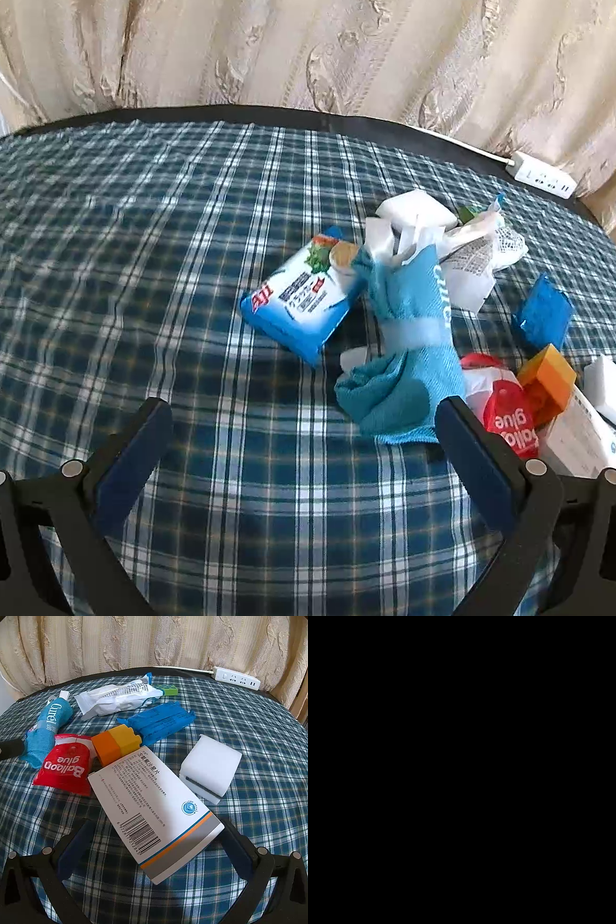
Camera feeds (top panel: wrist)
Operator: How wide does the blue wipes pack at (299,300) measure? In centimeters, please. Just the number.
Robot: 4.4
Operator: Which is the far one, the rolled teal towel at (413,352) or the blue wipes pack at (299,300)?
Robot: blue wipes pack
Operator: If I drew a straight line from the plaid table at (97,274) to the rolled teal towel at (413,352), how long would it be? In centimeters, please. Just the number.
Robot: 19.2
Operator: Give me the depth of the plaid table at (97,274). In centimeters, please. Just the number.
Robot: 17.6
